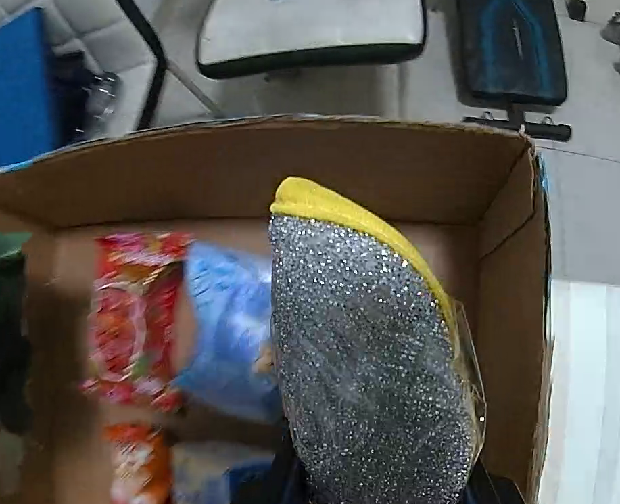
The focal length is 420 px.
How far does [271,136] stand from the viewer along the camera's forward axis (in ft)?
0.56

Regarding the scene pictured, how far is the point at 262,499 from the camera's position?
0.258 ft

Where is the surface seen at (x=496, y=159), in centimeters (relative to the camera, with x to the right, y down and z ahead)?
(7.3, -4.0, 15.5)

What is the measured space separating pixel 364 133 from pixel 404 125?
0.02 meters

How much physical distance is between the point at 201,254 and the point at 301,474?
0.16m

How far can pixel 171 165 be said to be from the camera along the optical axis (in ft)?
0.65

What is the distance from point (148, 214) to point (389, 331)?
0.737 ft

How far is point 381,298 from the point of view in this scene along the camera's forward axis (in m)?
0.09

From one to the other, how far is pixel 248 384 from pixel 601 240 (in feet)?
3.29

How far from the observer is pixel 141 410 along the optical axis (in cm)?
25.6

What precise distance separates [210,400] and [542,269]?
173mm

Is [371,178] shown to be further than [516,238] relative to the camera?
Yes

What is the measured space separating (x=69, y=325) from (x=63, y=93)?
653mm

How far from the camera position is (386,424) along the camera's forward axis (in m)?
0.08

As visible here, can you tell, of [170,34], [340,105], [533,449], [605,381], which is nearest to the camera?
[533,449]

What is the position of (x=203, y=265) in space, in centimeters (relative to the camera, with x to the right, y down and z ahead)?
(-6.0, 0.6, 22.9)

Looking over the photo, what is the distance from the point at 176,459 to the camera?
0.669 feet

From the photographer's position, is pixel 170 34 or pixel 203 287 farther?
pixel 170 34

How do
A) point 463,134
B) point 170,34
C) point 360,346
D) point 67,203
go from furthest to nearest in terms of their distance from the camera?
point 170,34, point 67,203, point 463,134, point 360,346

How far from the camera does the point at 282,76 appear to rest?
1.15m

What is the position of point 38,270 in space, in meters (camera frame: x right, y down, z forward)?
(-0.214, 0.003, 0.279)

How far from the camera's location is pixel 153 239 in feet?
0.80

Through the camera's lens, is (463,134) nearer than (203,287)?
Yes
